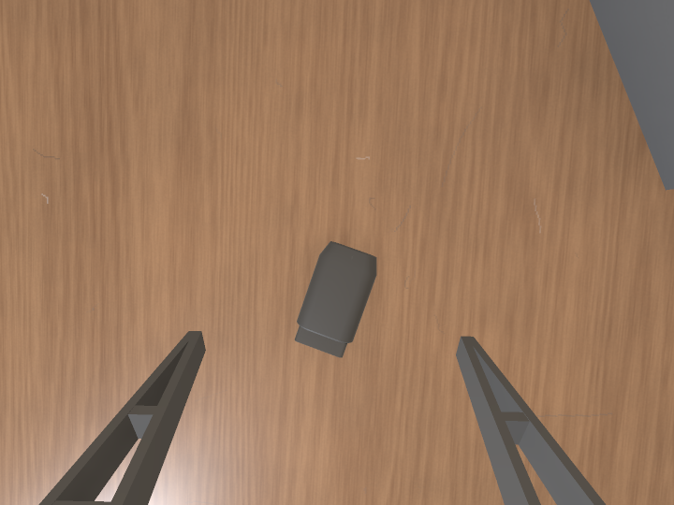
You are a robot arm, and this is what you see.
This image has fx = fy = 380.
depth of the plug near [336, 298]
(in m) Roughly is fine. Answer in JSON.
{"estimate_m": 0.14}
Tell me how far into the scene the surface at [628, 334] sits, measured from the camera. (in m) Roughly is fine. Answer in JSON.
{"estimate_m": 0.14}
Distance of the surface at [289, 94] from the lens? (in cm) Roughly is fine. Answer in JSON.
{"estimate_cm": 15}
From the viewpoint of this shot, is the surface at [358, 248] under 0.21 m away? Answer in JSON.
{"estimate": true}
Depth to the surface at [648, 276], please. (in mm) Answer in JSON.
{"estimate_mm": 139}
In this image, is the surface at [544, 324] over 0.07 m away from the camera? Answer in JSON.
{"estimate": true}
